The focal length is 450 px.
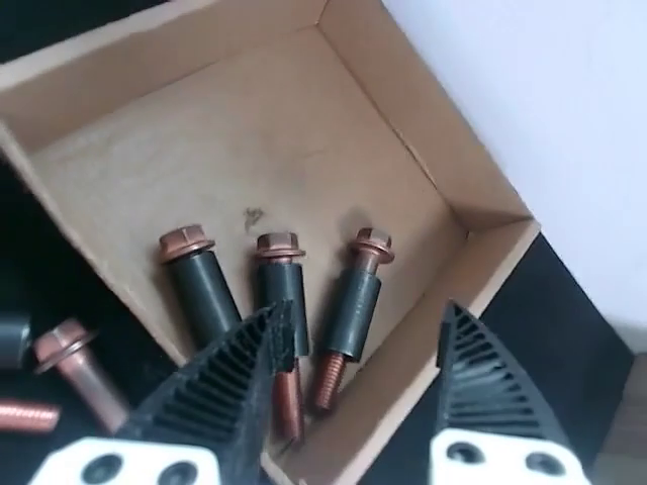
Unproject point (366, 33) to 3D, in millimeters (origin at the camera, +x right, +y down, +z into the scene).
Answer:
(15, -96, 211)

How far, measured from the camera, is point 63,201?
0.16 metres

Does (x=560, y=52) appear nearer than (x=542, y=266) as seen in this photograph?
Yes

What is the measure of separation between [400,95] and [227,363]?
0.16 metres

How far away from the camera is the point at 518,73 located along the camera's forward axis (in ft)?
0.72

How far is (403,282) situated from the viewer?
21.1 cm

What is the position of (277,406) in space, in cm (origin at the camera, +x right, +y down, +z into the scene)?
(-2.1, 6.1, 16.9)

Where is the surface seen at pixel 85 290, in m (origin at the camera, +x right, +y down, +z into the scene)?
(-0.086, 0.017, 0.158)

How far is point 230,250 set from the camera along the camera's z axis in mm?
180

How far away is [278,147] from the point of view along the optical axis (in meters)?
0.20

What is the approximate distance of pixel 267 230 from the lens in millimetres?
188

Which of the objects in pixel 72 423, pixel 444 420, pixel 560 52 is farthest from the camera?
pixel 560 52

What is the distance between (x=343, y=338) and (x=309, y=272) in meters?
0.03

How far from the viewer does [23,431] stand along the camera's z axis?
0.14 meters

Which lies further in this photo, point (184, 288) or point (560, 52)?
point (560, 52)

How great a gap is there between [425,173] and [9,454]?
20.1 centimetres

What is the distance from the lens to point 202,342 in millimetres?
161

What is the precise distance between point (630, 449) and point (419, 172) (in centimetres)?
17.8

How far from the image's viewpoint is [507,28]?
0.21 meters

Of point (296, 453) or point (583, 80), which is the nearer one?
point (296, 453)

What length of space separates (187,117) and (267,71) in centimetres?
4.4

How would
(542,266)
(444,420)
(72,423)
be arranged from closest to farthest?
(444,420), (72,423), (542,266)

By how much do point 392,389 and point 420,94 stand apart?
132 mm
